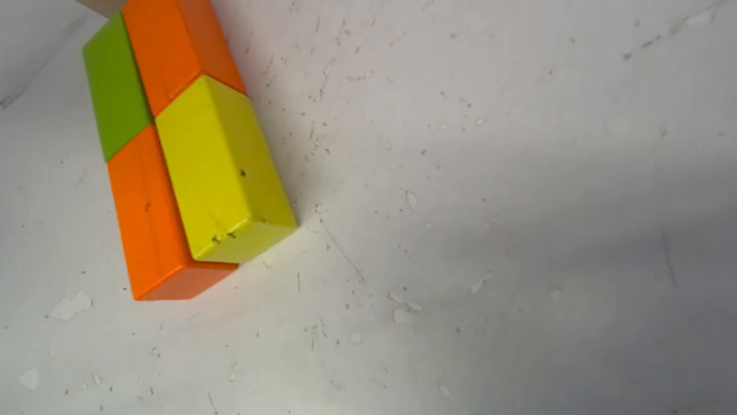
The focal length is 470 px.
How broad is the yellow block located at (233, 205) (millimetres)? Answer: 38 millimetres.
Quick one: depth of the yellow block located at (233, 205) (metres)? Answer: 0.160 metres.
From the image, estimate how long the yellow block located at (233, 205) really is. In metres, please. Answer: 0.066 metres.
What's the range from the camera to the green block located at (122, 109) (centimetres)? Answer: 20.1 centimetres.
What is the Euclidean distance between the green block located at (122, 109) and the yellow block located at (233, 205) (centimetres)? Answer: 7.8 centimetres.
